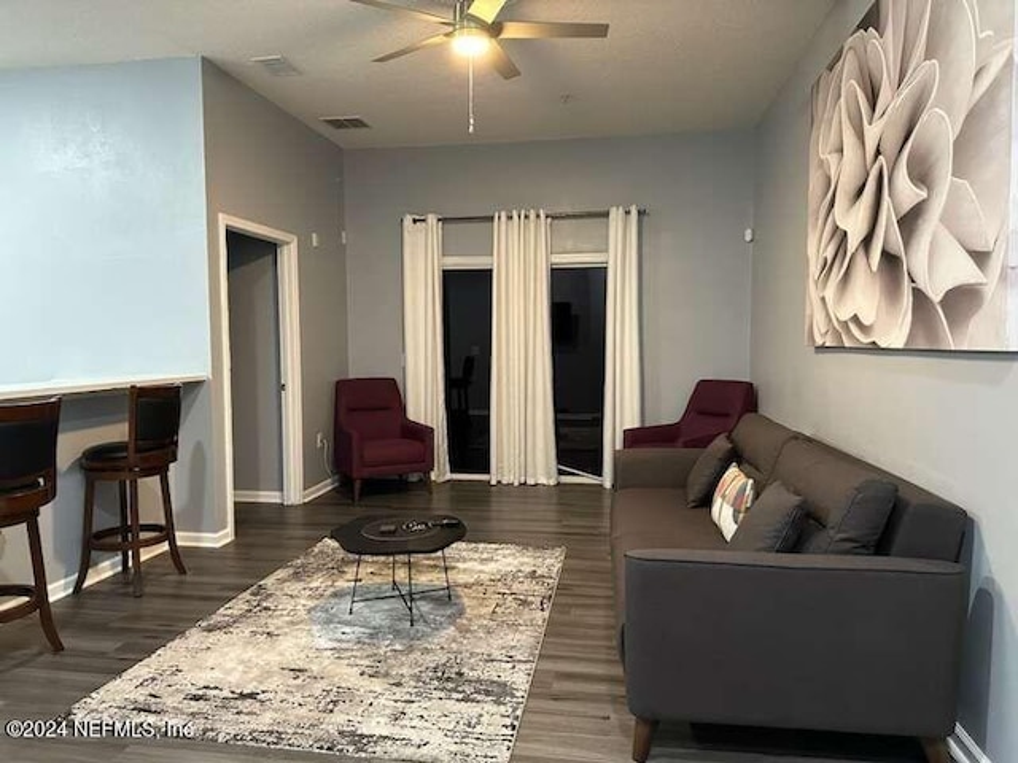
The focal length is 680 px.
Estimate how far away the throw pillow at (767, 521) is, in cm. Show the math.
Edges: (778, 482), (739, 550)
True size ≈ 26.5 cm
Size in pixels = √((778 - 739)² + (550 - 482)²) = 78 px
Depth = focal length · true size / size in pixels = 680 · 26.5 / 78 = 231.0 cm
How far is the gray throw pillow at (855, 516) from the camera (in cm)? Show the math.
Edges: (886, 480), (820, 553)
True size ≈ 29.9 cm
Size in pixels = √((886 - 820)² + (553 - 480)²) = 98 px
Depth = focal length · true size / size in pixels = 680 · 29.9 / 98 = 207.5 cm
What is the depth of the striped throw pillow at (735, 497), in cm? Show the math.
Edges: (753, 478), (721, 533)
True size ≈ 28.9 cm
Size in pixels = √((753 - 721)² + (533 - 478)²) = 64 px
Depth = focal length · true size / size in pixels = 680 · 28.9 / 64 = 307.1 cm
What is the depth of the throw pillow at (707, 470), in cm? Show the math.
Edges: (728, 435), (686, 505)
True size ≈ 43.4 cm
Size in pixels = √((728 - 686)² + (505 - 435)²) = 82 px
Depth = focal length · true size / size in pixels = 680 · 43.4 / 82 = 359.9 cm
